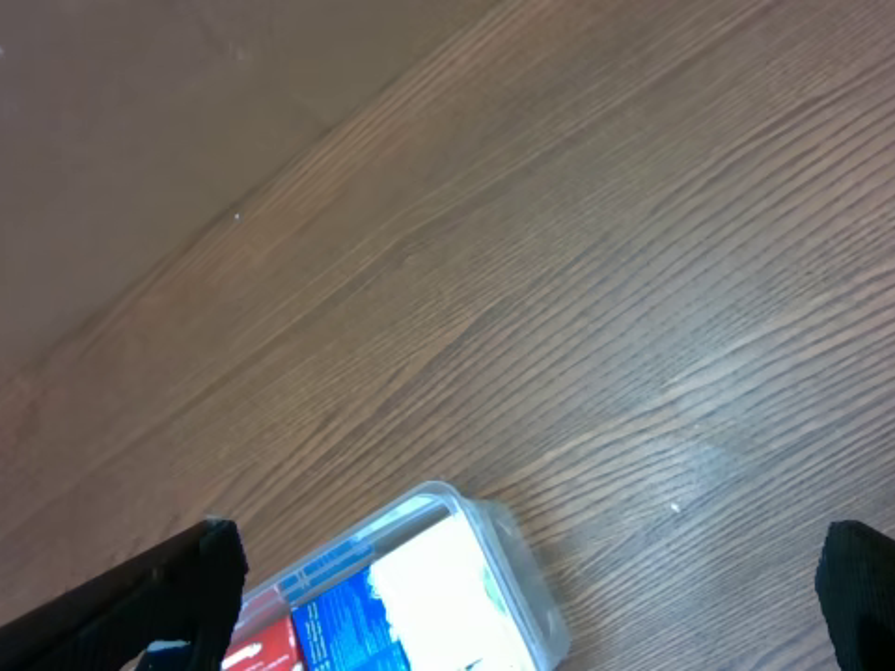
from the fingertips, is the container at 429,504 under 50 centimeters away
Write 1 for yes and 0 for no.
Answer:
1
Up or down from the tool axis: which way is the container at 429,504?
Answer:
down
